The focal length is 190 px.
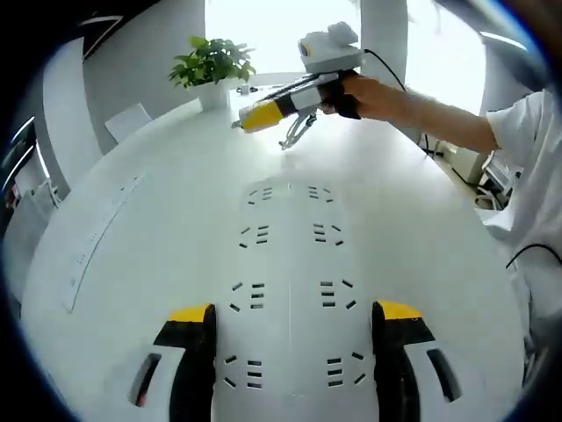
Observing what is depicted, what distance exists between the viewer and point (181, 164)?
0.920 feet

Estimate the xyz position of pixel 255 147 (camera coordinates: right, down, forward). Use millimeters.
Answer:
(-57, -124, 303)

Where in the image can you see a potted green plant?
(211, 66)

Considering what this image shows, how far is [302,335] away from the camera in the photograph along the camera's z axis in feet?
0.262

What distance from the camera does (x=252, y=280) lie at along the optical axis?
4.23 inches

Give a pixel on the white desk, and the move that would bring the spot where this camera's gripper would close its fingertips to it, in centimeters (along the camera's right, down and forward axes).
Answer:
(421, 202), offset (17.5, -7.2, 7.1)

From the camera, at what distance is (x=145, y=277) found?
13.2 cm

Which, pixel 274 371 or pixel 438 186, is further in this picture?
pixel 438 186

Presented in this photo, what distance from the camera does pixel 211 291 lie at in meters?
0.128

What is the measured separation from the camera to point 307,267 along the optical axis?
112 mm

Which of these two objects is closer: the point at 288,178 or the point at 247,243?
the point at 247,243

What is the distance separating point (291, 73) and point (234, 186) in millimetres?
1908

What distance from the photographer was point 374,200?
19.7 centimetres

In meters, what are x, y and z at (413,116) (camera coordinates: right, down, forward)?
(0.172, -0.142, 0.185)

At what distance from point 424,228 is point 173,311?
0.255 metres

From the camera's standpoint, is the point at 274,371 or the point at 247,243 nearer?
the point at 274,371

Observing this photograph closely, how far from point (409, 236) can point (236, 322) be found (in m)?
0.171

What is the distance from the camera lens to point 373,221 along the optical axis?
0.577 feet

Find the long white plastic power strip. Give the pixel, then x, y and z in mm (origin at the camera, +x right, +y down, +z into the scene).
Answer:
(290,290), at (1, 41, 102)

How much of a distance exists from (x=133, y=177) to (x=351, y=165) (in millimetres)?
411
